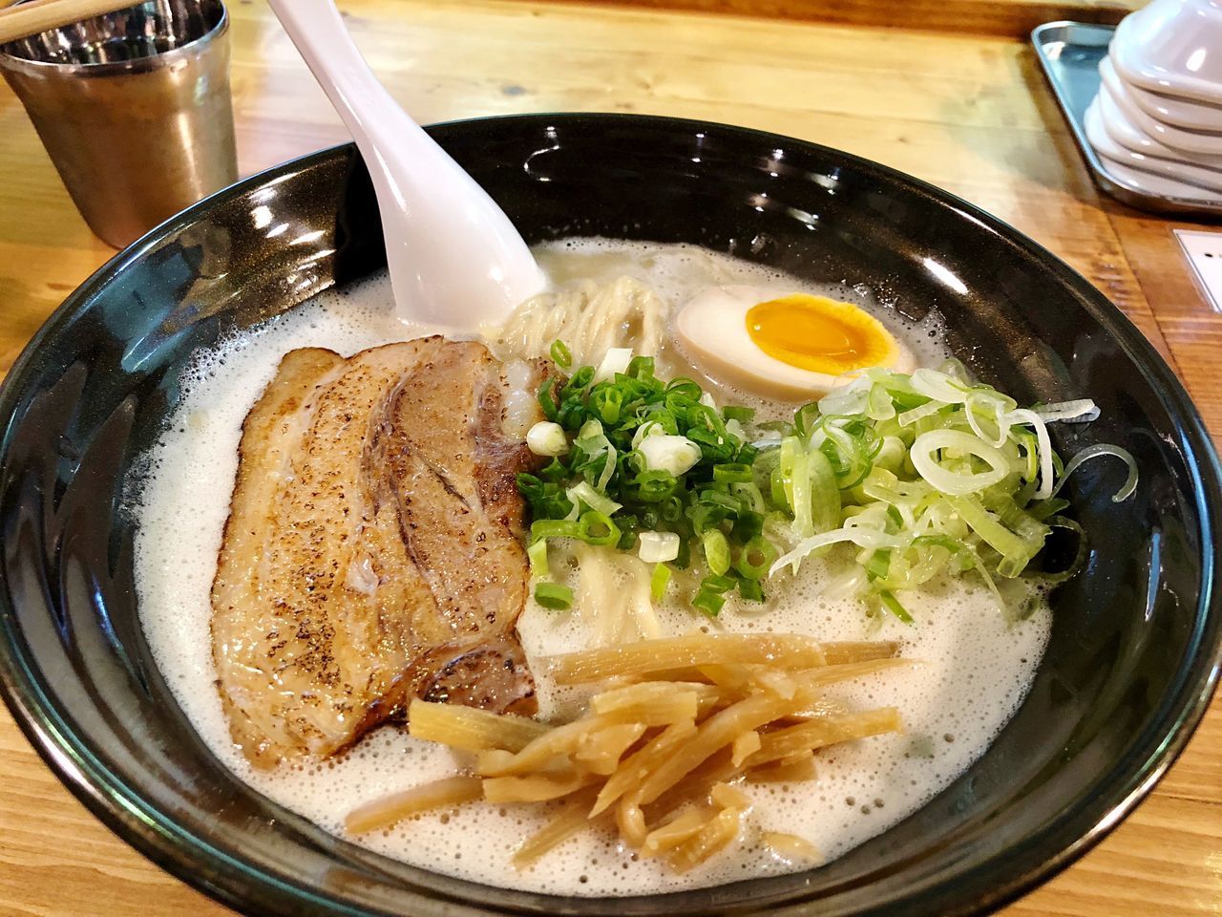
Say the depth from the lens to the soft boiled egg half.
around 271 mm
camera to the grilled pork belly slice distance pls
around 216 mm
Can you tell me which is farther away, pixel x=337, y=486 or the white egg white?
the white egg white
